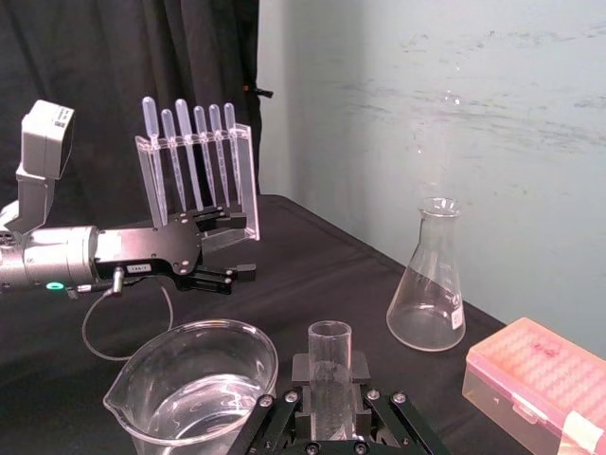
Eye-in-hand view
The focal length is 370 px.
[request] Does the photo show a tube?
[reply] Yes
